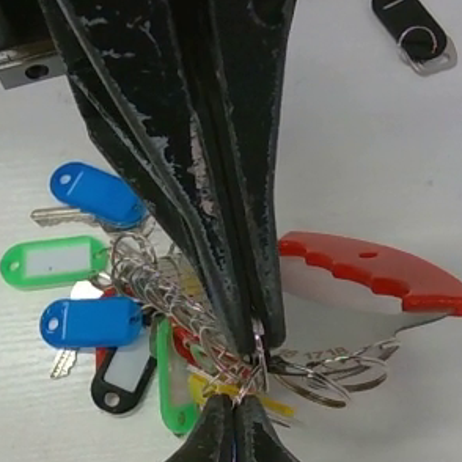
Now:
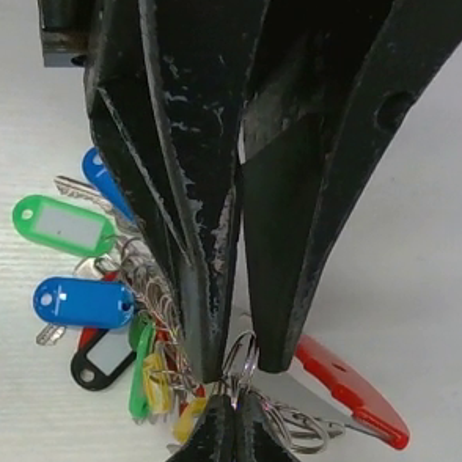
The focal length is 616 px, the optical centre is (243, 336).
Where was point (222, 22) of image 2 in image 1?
moved
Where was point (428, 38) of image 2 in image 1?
moved
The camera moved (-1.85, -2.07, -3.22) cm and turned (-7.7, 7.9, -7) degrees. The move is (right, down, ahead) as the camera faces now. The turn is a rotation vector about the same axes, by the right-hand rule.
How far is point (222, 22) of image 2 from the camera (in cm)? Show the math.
In image 1: it moved, so can't triangulate
Depth ≈ 9.4 cm
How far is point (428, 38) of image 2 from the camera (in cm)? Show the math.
In image 1: it moved, so can't triangulate
Depth ≈ 10.7 cm
